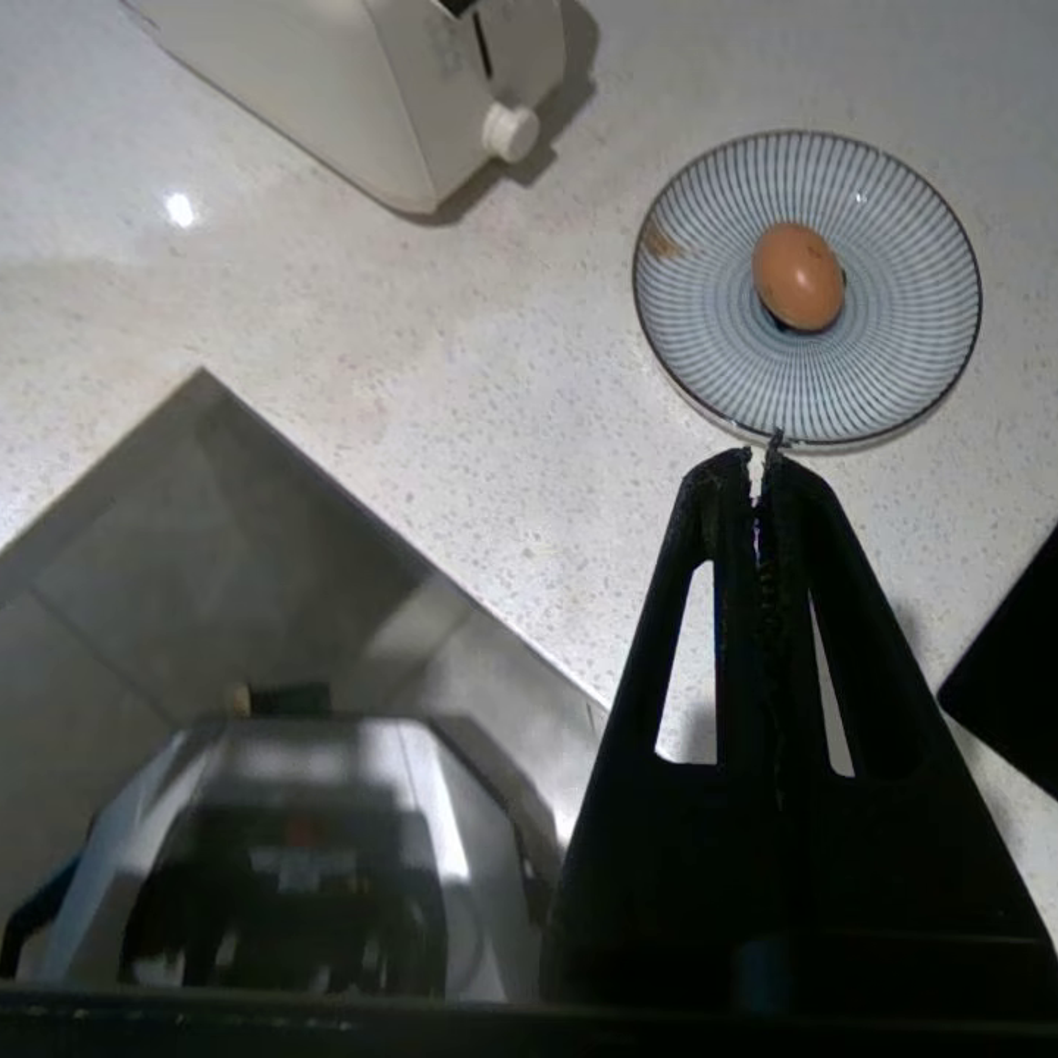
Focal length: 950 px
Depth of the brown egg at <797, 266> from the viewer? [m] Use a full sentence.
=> The brown egg at <797, 266> lies at roughly 0.475 metres from the camera.
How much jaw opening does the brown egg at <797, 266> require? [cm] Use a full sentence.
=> The brown egg at <797, 266> measures 4.2 centimetres across.
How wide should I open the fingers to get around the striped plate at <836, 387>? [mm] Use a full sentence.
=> To fit around the striped plate at <836, 387>, the fingers should spread 183 millimetres.
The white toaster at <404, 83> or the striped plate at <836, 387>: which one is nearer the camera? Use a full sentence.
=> Of the two, the white toaster at <404, 83> and the striped plate at <836, 387>, the one nearest the camera is the white toaster.
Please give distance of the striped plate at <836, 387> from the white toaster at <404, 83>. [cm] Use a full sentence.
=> A straight line from the striped plate at <836, 387> to the white toaster at <404, 83> would be 25.2 centimetres long.
